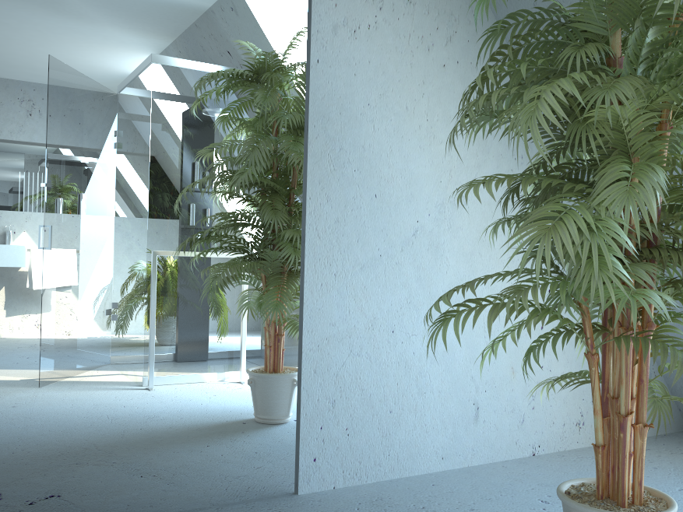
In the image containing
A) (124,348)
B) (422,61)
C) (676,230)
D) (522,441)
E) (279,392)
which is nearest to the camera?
(676,230)

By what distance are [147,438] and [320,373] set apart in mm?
626

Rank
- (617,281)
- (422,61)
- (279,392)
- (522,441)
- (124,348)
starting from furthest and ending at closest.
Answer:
(522,441)
(422,61)
(279,392)
(124,348)
(617,281)

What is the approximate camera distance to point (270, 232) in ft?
7.87

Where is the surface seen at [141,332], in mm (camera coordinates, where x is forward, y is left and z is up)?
(2186, 628, -241)

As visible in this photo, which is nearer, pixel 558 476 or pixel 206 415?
pixel 206 415

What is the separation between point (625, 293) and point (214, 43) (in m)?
1.58

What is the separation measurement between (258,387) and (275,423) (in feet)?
0.47

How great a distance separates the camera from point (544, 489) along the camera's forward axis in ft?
8.38

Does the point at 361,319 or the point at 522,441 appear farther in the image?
the point at 522,441

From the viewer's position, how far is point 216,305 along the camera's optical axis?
7.56ft

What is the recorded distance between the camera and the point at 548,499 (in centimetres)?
243

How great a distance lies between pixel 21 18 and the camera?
2.01m

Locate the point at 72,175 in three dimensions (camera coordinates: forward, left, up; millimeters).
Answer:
(2084, 801, 240)

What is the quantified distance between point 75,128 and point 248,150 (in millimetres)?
549

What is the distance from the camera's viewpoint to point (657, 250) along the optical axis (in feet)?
5.26

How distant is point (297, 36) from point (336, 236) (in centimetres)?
72

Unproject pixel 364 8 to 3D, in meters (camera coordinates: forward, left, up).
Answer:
(2.56, -0.09, 0.92)

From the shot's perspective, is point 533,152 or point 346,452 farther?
point 533,152

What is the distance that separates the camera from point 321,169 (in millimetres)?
2476

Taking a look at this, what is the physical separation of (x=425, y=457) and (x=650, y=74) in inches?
66.5

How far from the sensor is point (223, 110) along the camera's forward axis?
231 centimetres

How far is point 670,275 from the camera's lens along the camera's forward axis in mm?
1913
